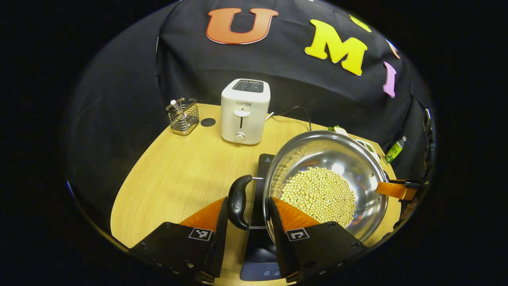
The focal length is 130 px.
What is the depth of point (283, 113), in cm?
59.3
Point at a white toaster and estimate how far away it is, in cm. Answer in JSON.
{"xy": [246, 93], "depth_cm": 26.6}
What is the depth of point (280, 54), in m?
0.41
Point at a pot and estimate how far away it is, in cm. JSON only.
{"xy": [322, 148], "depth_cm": 21.9}
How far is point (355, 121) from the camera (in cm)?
55.6
